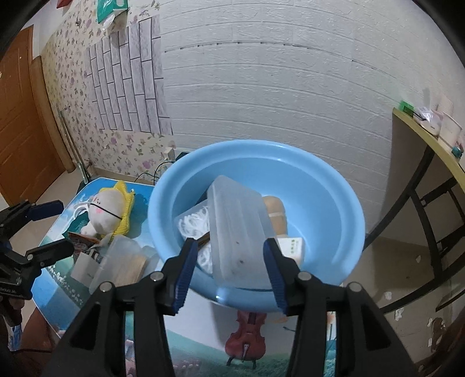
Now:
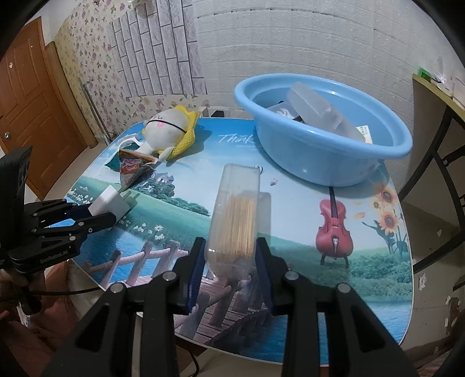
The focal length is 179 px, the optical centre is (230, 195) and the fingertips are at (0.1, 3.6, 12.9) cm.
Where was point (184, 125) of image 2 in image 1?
[119, 211]
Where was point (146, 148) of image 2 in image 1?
[91, 229]
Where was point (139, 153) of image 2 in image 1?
[84, 235]
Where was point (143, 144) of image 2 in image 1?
[89, 222]
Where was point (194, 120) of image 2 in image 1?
[130, 203]
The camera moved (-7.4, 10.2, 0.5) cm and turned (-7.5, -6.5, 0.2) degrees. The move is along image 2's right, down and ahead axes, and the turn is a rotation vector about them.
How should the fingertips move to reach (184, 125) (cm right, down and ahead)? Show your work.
Match in image 1: (119, 211)
Lens distortion: too large to triangulate
Estimated depth ≈ 25.5 cm
Right of the camera ≈ -7.2 cm
Down from the camera ≈ -10.9 cm
Offset = (right, down, depth) − fingertips = (-7.2, -10.9, 25.5) − (0.1, 3.6, 12.9) = (-7.3, -14.5, 12.6) cm
Between the fingers? no
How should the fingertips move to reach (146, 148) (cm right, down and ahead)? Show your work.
Match in image 1: (91, 229)
Lens distortion: too large to triangulate
Estimated depth ≈ 25.8 cm
Right of the camera ≈ -13.7 cm
Down from the camera ≈ -7.6 cm
Offset = (right, down, depth) − fingertips = (-13.7, -7.6, 25.8) − (0.1, 3.6, 12.9) = (-13.8, -11.2, 12.9) cm
Between the fingers? no
